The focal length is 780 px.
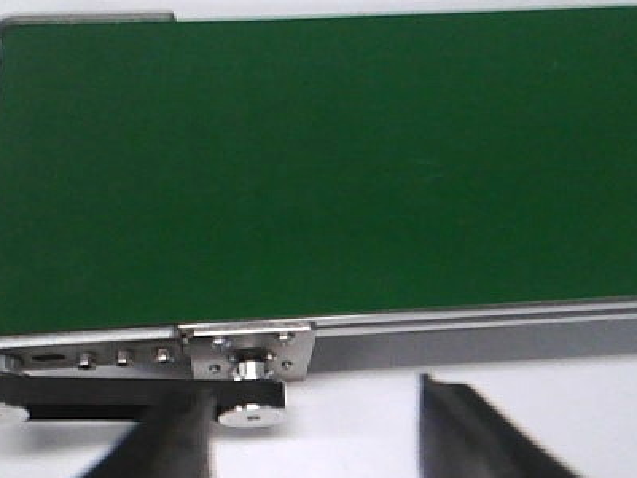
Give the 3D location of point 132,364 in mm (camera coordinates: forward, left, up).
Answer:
(300, 72, -48)

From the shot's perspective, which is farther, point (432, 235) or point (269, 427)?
point (269, 427)

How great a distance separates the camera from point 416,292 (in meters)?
0.30

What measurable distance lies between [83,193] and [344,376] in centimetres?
14.0

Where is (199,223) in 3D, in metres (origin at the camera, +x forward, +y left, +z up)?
(0.307, 0.047, 0.006)

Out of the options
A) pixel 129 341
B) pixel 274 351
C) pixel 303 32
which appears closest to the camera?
pixel 129 341

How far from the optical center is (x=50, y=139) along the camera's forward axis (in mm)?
321

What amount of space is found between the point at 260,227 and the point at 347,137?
0.06 m

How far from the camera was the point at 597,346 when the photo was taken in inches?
14.41

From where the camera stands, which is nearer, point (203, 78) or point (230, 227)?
point (230, 227)

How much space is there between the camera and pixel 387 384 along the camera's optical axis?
0.35 m

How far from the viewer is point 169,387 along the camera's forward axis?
0.30 meters

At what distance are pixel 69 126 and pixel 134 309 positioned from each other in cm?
8.8

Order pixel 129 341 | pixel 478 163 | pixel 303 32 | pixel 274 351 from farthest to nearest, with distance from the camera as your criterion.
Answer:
1. pixel 303 32
2. pixel 478 163
3. pixel 274 351
4. pixel 129 341

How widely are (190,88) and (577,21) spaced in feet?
0.59

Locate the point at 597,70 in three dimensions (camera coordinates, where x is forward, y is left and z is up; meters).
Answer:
(0.354, -0.125, 0.075)

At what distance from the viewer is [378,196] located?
318 mm

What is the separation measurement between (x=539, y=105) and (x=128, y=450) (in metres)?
0.29

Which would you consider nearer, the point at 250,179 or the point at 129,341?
the point at 129,341

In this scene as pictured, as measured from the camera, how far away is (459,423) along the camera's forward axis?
10.8 cm

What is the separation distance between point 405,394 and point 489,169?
10.7 centimetres

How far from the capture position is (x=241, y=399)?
30.2 cm

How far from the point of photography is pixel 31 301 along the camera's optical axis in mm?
289
